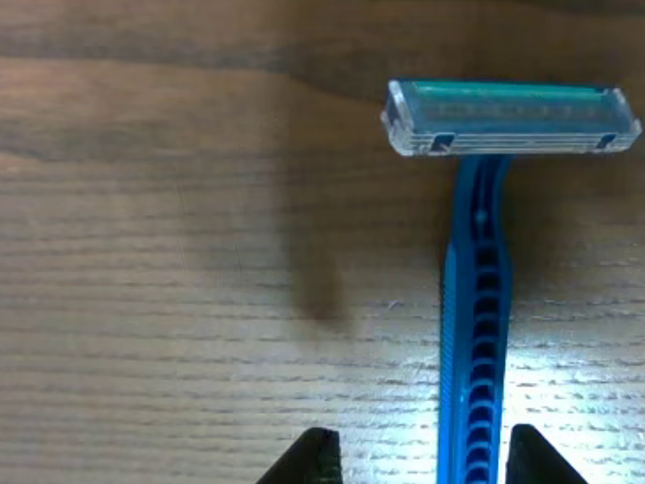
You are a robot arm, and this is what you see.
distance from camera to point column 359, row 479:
12.6cm
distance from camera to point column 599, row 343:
10.7cm
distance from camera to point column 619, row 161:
9.8cm
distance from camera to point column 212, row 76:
11.2cm
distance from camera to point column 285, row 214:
11.5cm
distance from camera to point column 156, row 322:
12.8cm
